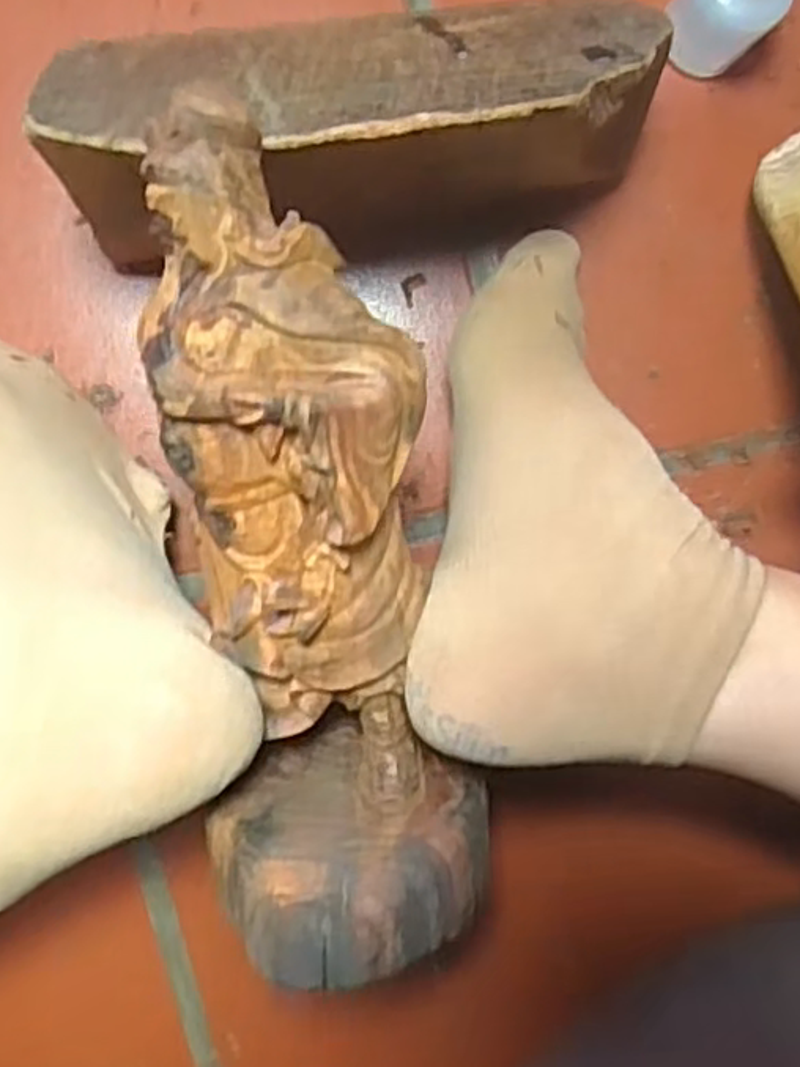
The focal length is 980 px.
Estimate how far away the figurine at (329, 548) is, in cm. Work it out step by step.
Endpoints: (238, 102), (358, 989)
Physical size ~ 25.3 cm
Apparent size = sqrt((358 - 238)**2 + (989 - 102)**2) = 895 px
Depth = focal length * physical size / apparent size = 980 * 25.3 / 895 = 27.7 cm
